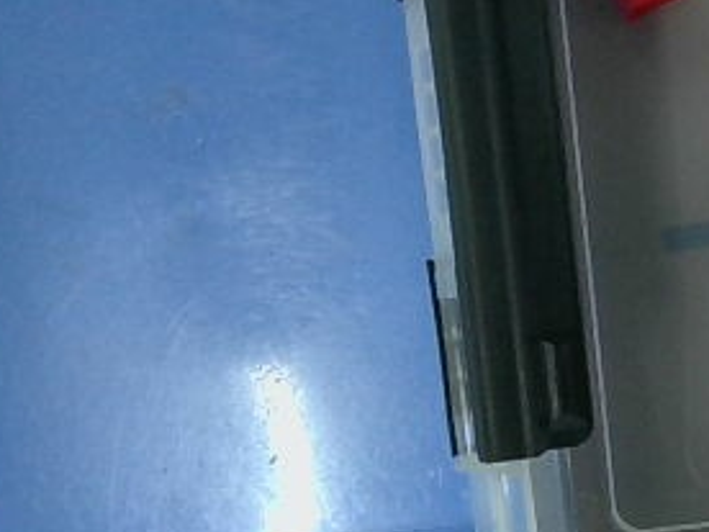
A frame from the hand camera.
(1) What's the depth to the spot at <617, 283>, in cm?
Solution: The camera is 47.0 cm from the spot at <617, 283>.
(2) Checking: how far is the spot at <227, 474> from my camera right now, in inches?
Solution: The spot at <227, 474> sits about 19.4 in away.
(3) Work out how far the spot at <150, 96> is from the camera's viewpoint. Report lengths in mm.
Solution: 495 mm from the camera.
